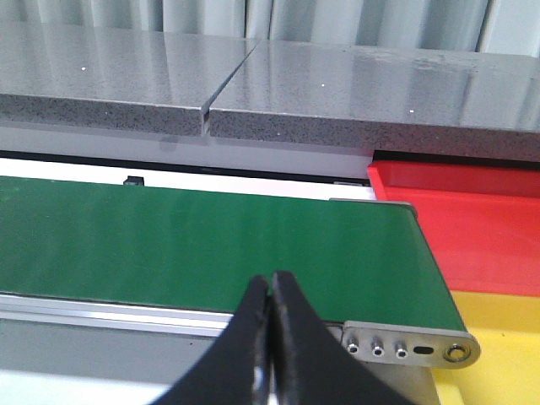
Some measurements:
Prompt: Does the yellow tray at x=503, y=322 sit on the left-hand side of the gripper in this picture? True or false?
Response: False.

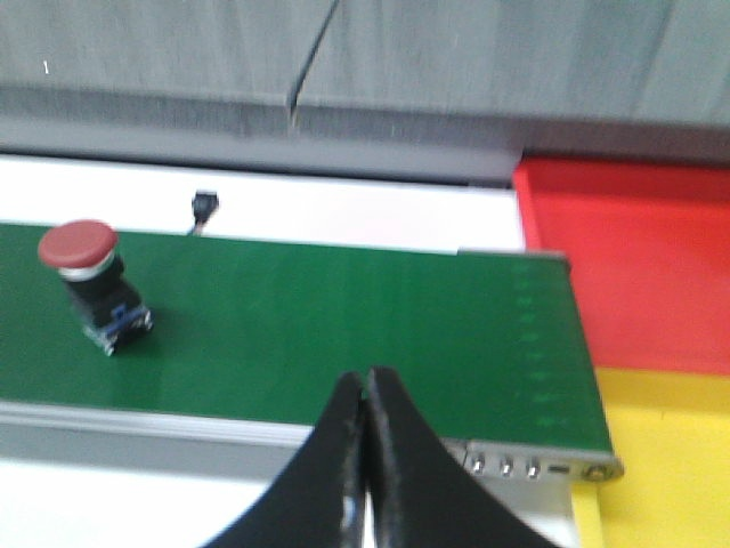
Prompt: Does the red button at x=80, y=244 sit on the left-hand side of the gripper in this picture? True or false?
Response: True.

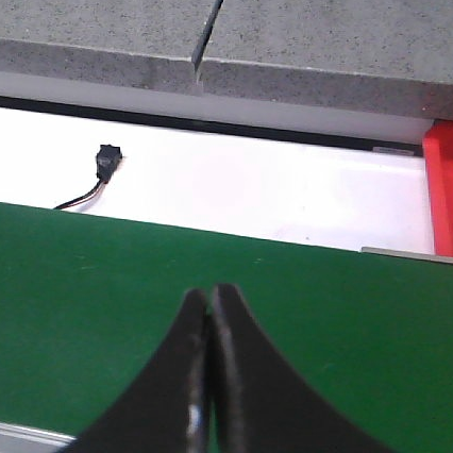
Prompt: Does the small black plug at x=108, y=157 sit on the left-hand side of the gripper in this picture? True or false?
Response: True.

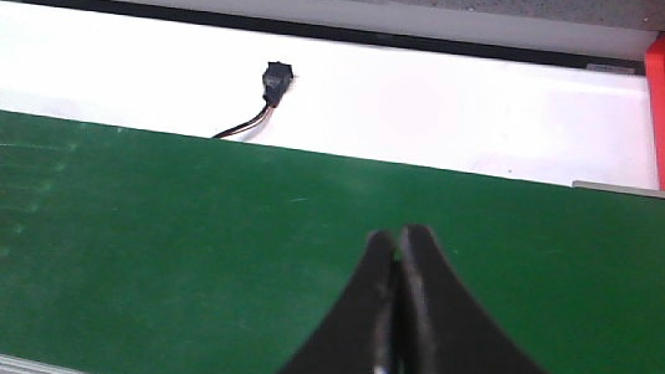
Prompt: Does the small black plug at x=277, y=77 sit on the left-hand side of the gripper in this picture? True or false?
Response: True.

